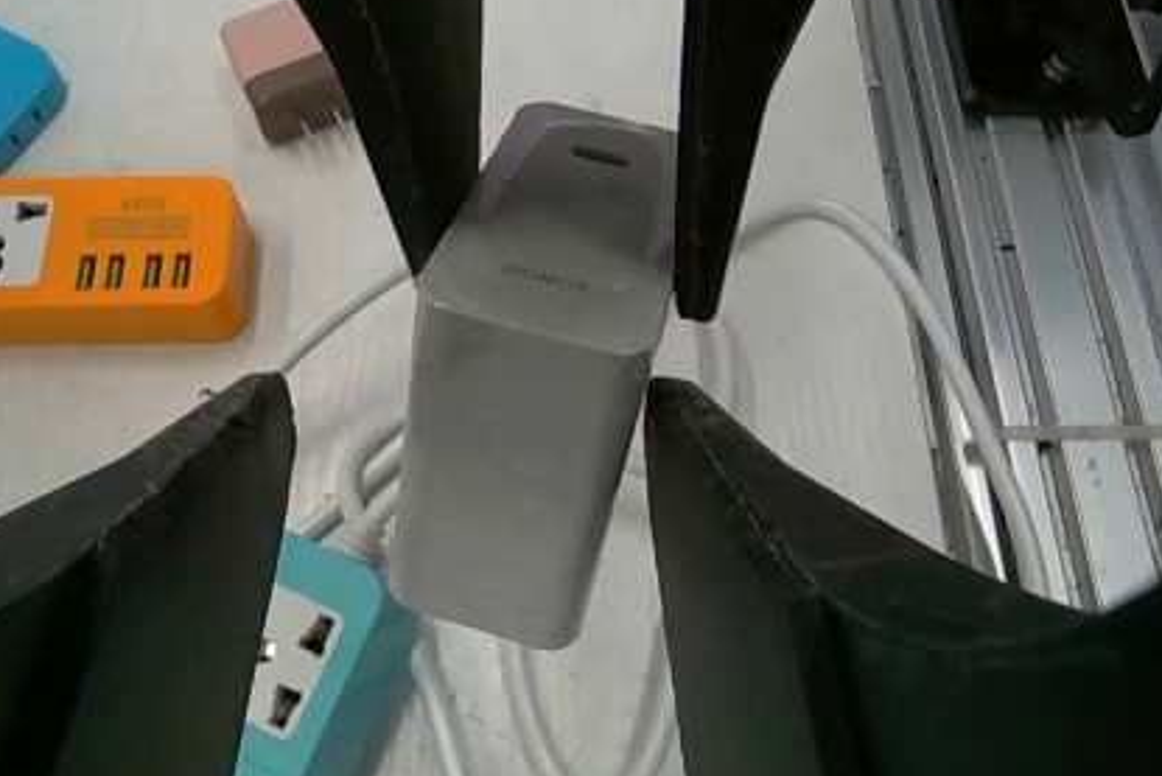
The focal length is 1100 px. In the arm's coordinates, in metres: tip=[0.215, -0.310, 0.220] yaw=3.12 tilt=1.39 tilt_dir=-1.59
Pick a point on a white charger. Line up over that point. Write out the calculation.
White charger: pixel (544, 289)
Going straight down, the gripper lands at: (463, 402)
Gap right in the image ≈ 0.011 m
Gap up in the image ≈ 0.005 m
Image right, in the arm's axes = (cos(yaw), sin(yaw)) = (cos(3.12), sin(3.12)) = (-1.000, 0.022)
Image up, in the arm's axes = (-sin(yaw), cos(yaw)) = (-0.022, -1.000)
Move = gap right * image right + gap up * image up = 0.011 * (-1.000, 0.022) + 0.005 * (-0.022, -1.000) = (-0.011, -0.005) m
New position = tip + move = (0.215, -0.310) + (-0.011, -0.005) = (0.204, -0.315) m
Distance to move = sqrt((-0.011)^2 + (-0.005)^2) = 0.012 m
Lined up before moving (within 0.02 m)? 0.012 < 0.02, so yes
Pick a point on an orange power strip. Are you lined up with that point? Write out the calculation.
Orange power strip: pixel (71, 256)
Going straight down, the gripper lands at: (463, 402)
Gap right in the image ≈ -0.139 m
Gap up in the image ≈ 0.122 m
Image right, in the arm's axes = (cos(yaw), sin(yaw)) = (cos(3.12), sin(3.12)) = (-1.000, 0.022)
Image up, in the arm's axes = (-sin(yaw), cos(yaw)) = (-0.022, -1.000)
Move = gap right * image right + gap up * image up = -0.139 * (-1.000, 0.022) + 0.122 * (-0.022, -1.000) = (0.136, -0.125) m
New position = tip + move = (0.215, -0.310) + (0.136, -0.125) = (0.351, -0.435) m
Distance to move = sqrt(0.136^2 + (-0.125)^2) = 0.185 m
Lined up (within 0.02 m)? 0.185 >= 0.02, so no
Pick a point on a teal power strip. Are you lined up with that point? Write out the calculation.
Teal power strip: pixel (340, 640)
Going straight down, the gripper lands at: (463, 402)
Gap right in the image ≈ -0.040 m
Gap up in the image ≈ -0.001 m
Image right, in the arm's axes = (cos(yaw), sin(yaw)) = (cos(3.12), sin(3.12)) = (-1.000, 0.022)
Image up, in the arm's axes = (-sin(yaw), cos(yaw)) = (-0.022, -1.000)
Move = gap right * image right + gap up * image up = -0.040 * (-1.000, 0.022) + (-0.001) * (-0.022, -1.000) = (0.040, 0.000) m
New position = tip + move = (0.215, -0.310) + (0.040, 0.000) = (0.255, -0.310) m
Distance to move = sqrt(0.040^2 + 0.000^2) = 0.040 m
Lined up (within 0.02 m)? 0.040 >= 0.02, so no
